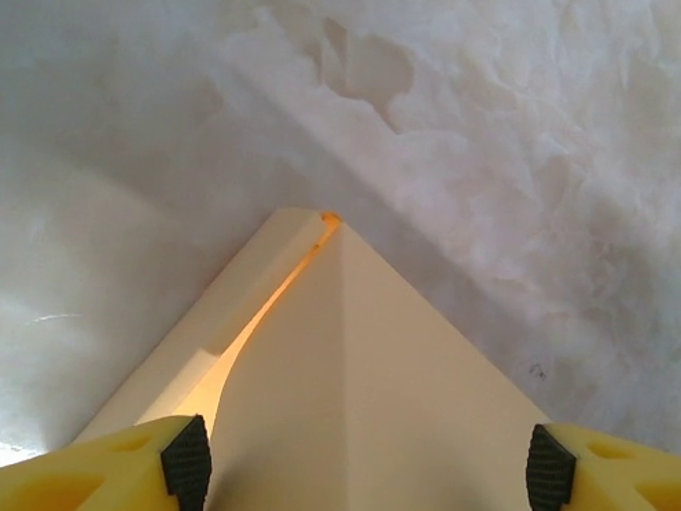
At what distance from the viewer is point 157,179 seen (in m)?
0.16

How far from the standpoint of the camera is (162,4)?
151mm

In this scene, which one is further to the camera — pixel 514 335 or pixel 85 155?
pixel 514 335

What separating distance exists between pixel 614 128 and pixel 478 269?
104 millimetres

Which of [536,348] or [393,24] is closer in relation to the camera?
[393,24]

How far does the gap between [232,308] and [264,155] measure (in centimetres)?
5.0

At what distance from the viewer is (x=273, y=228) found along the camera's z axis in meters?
0.17

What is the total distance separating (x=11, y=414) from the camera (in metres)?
0.15

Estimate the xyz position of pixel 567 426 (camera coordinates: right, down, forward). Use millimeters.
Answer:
(37, 28, 86)

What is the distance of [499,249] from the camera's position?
0.754ft

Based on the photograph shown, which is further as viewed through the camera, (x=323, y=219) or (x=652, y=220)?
(x=652, y=220)

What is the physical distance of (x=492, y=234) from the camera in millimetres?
226

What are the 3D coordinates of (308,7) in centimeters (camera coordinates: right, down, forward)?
(-1.0, -7.9, 17.1)

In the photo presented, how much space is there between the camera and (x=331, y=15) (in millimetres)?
175

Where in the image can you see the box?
(374, 396)

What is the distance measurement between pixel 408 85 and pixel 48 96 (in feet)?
0.38

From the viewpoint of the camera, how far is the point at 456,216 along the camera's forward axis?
0.21 meters

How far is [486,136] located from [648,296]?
0.502 ft
